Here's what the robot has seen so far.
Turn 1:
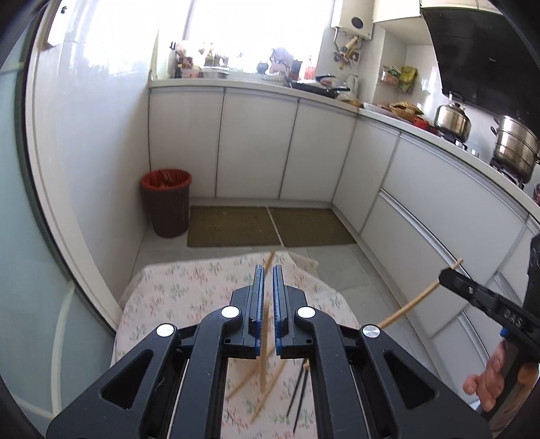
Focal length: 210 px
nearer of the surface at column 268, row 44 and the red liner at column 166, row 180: red liner at column 166, row 180
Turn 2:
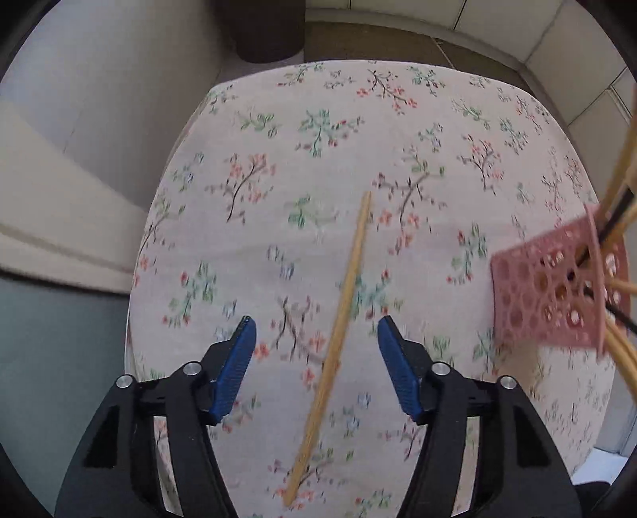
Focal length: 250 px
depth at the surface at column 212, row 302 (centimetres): 16.2
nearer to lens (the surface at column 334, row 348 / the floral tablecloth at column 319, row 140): surface at column 334, row 348
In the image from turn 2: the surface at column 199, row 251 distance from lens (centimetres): 17.0
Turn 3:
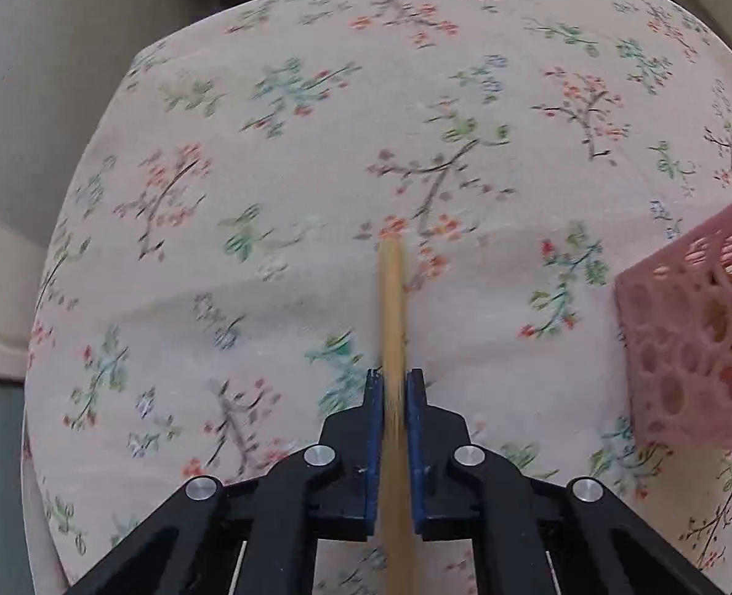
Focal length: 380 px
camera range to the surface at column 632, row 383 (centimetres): 11.2
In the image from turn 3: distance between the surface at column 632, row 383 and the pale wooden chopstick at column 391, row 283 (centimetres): 9.7
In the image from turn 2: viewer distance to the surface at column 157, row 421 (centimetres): 14.2
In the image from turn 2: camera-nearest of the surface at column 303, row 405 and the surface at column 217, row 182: surface at column 303, row 405
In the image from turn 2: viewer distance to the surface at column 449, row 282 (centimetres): 16.4
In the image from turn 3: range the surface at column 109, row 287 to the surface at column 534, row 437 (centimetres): 18.1
